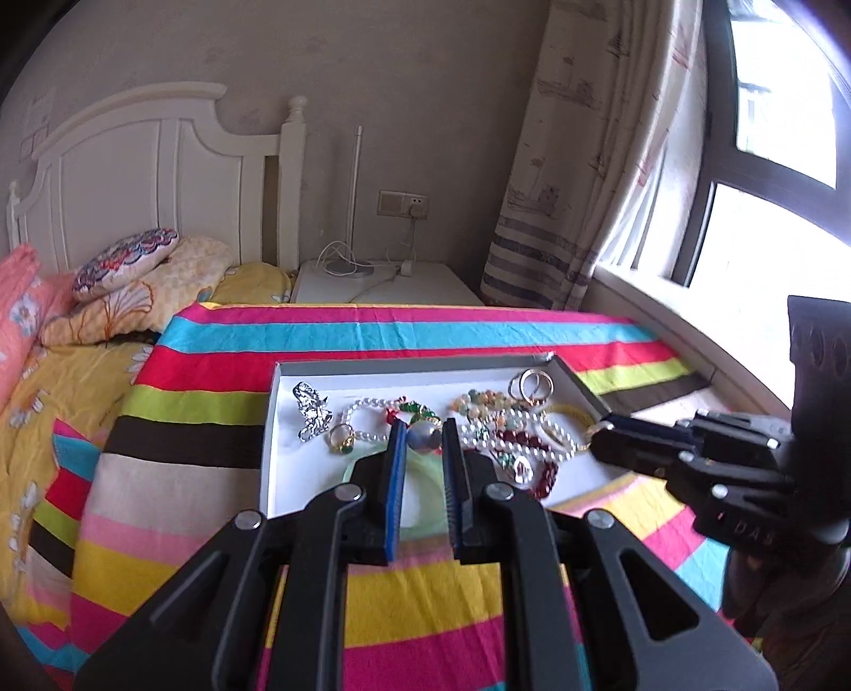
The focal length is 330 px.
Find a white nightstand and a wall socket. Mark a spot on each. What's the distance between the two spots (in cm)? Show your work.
White nightstand: at (432, 284), depth ≈ 98.4 cm
Wall socket: at (391, 202), depth ≈ 103.2 cm
Offset in the image plane ≈ 32.9 cm
Depth offset = 103.2 - 98.4 = 4.8 cm
Distance = √(offset in the image plane² + depth offset²) = √(32.9² + 4.8²) = 33.2 cm
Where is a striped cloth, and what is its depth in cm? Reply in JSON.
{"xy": [178, 464], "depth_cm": 19.0}
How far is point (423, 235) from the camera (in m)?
1.121
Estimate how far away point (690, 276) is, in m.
0.787
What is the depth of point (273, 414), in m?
0.227
